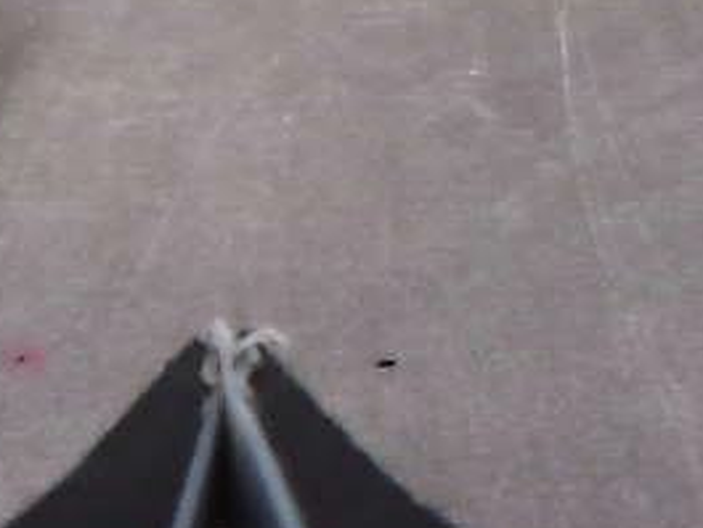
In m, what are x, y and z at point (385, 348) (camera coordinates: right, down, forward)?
(0.008, 0.021, 0.301)

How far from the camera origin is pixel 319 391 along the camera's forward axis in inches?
11.36

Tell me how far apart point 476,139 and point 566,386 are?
104 millimetres

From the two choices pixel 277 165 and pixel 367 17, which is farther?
pixel 367 17

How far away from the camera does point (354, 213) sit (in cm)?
34.2

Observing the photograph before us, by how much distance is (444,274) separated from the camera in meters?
0.324

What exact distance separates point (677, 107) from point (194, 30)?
0.539ft

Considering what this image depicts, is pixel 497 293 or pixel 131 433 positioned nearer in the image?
pixel 131 433

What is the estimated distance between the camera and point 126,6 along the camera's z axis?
426 millimetres

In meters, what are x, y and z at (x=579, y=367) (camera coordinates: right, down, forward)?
(0.055, 0.025, 0.302)

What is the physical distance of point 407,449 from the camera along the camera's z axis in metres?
0.278

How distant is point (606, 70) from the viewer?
0.411 meters

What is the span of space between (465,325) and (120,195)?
10.5 centimetres

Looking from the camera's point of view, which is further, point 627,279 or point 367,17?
point 367,17

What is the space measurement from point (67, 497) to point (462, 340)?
0.220 m

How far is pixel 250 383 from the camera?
11.7cm

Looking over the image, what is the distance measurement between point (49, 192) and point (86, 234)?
0.91 inches

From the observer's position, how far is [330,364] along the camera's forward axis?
0.970ft

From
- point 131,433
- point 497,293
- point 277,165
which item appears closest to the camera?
point 131,433

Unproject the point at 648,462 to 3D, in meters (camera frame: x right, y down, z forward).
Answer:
(0.065, 0.044, 0.281)

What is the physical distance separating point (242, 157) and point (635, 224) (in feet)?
0.375

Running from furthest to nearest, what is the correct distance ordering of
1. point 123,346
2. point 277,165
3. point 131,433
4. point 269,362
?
point 277,165 → point 123,346 → point 269,362 → point 131,433

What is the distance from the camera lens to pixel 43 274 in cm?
31.2
